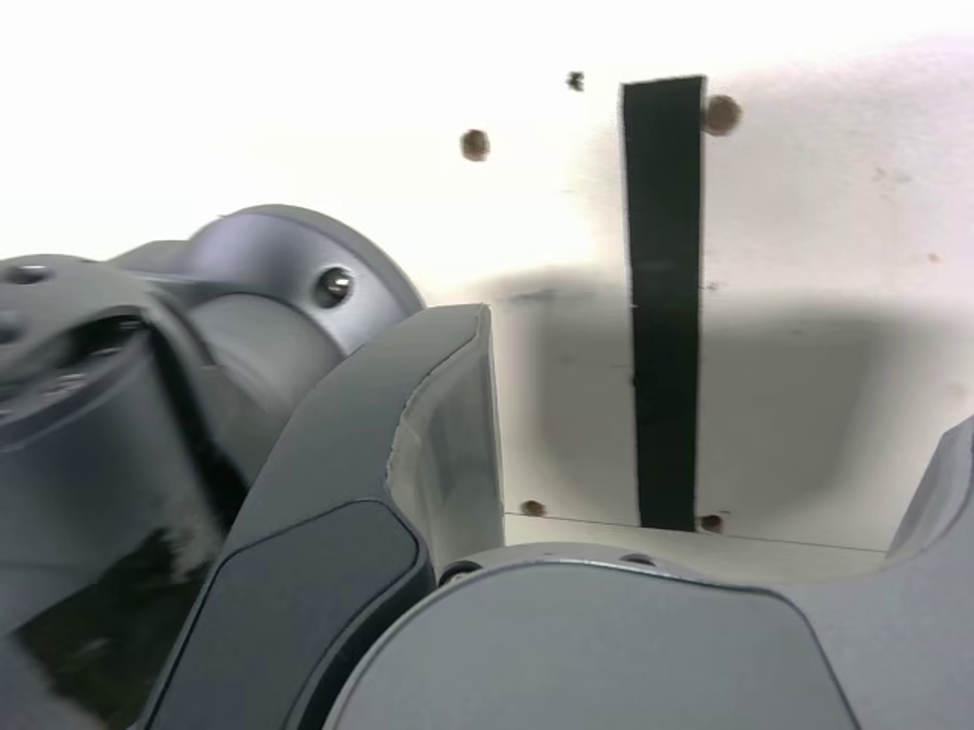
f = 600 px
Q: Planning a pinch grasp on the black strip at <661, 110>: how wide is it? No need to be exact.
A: 2 cm
